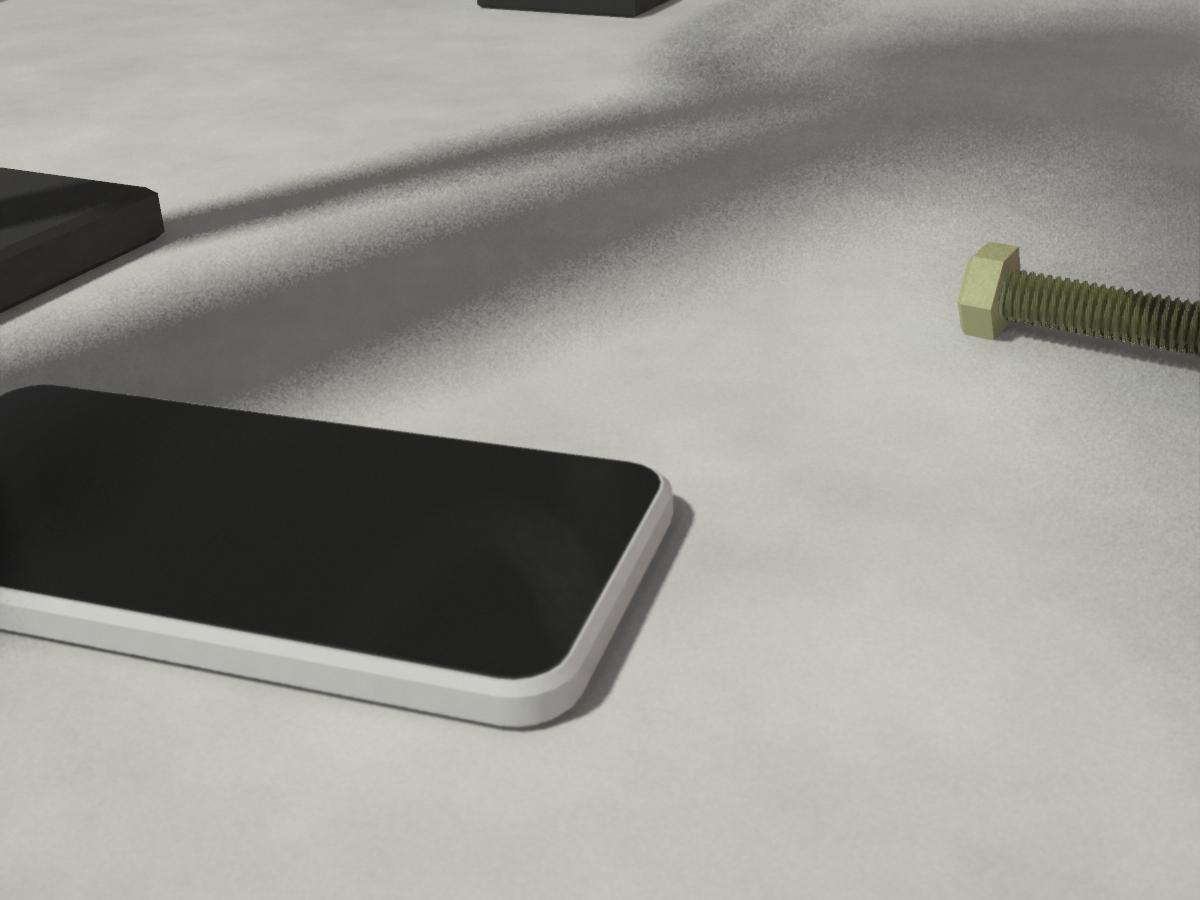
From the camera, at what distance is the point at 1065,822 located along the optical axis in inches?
6.89

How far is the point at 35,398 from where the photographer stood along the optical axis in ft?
0.896

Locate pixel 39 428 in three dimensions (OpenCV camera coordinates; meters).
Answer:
(-0.107, -0.004, 0.261)

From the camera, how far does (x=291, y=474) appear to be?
243 mm

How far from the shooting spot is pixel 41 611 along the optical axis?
21.1cm

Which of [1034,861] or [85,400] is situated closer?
[1034,861]

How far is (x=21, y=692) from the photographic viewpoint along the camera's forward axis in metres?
0.204

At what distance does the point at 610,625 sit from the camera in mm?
208

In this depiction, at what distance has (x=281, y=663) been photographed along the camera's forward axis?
7.86 inches

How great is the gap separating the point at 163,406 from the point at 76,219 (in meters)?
0.108

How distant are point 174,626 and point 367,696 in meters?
0.032

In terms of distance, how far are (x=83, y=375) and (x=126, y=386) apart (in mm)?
13

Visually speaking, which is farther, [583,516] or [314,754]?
[583,516]

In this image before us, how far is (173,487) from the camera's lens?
24.0cm

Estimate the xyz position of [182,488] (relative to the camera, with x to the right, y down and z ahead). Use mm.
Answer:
(-73, 7, 240)

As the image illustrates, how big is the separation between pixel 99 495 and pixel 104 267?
5.59 inches
